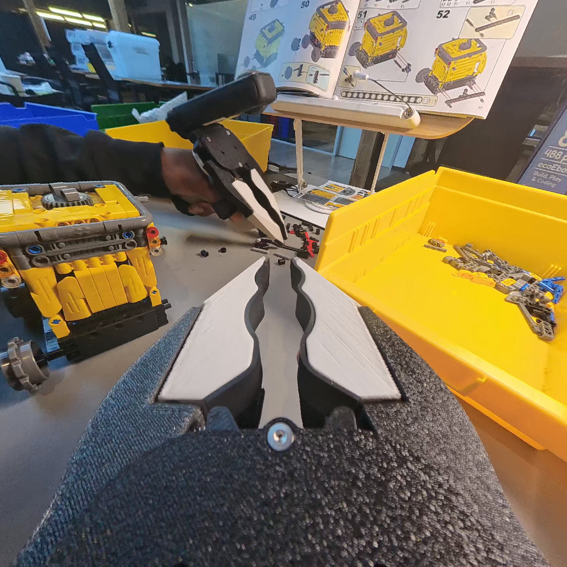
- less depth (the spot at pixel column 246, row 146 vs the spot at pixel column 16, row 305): spot at pixel column 16, row 305
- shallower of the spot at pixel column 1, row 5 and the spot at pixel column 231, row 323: spot at pixel column 231, row 323
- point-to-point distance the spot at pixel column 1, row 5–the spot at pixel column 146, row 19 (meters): 2.097
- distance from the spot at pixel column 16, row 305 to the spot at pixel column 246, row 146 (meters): 0.396
